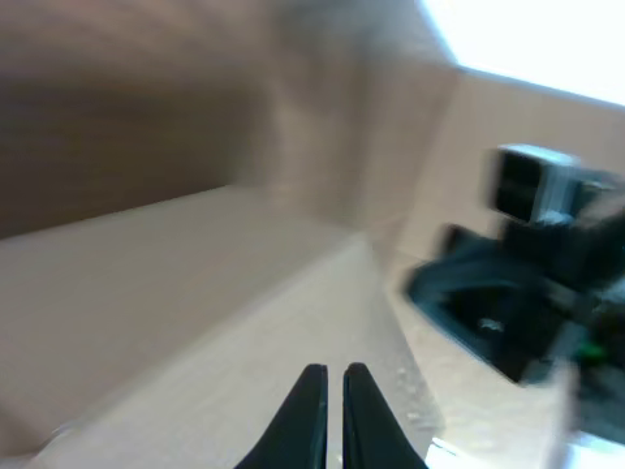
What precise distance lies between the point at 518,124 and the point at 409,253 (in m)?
0.348

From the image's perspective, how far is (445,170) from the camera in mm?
884

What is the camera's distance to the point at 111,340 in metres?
0.115

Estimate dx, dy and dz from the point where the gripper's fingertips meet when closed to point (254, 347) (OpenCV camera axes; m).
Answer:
(-0.023, 0.003, 0.045)

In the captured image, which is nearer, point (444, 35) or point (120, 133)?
point (120, 133)

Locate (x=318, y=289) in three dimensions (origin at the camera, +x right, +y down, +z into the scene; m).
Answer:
(0.003, 0.023, 0.176)

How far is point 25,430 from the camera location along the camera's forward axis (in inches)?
3.50

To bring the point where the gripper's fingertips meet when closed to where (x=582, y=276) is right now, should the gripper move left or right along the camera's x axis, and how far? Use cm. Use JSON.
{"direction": "right", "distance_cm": 14.0}

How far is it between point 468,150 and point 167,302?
0.841m

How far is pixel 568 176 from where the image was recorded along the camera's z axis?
22.6cm

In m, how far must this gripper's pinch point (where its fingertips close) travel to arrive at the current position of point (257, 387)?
0.052

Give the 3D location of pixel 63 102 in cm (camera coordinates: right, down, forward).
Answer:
(-9.9, -5.2, 17.1)

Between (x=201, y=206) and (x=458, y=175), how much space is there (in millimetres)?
755

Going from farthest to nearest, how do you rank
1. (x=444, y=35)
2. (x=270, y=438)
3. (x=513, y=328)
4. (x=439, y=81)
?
1. (x=439, y=81)
2. (x=444, y=35)
3. (x=513, y=328)
4. (x=270, y=438)

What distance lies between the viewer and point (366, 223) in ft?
1.988

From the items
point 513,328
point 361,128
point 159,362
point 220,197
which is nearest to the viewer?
point 159,362

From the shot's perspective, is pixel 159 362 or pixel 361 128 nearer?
pixel 159 362

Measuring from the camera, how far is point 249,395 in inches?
5.35

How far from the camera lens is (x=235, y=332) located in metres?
0.133

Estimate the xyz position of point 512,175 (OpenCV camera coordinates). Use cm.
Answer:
(11.4, -3.4, 23.6)

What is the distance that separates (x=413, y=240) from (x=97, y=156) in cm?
80.2

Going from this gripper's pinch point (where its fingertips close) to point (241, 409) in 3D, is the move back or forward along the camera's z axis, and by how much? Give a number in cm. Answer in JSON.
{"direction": "forward", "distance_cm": 3.8}

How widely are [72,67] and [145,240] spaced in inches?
2.89

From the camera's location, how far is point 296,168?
35.4cm

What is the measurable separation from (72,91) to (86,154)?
0.027 m

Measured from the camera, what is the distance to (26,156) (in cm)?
16.7

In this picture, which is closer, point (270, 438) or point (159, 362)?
point (270, 438)
